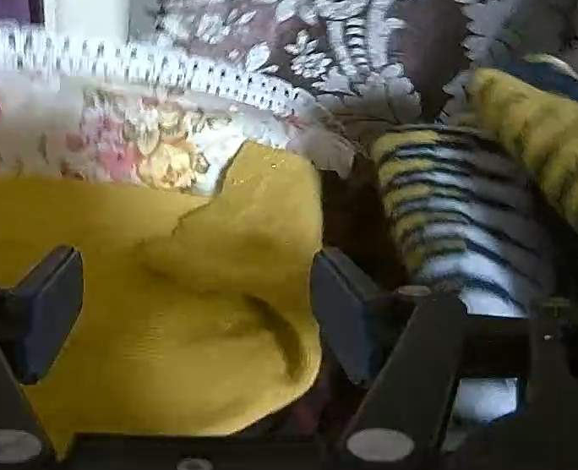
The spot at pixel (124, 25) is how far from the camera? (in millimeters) 254 mm.
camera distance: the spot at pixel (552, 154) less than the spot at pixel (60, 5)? Yes.
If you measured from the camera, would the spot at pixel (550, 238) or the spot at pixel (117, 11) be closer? The spot at pixel (550, 238).
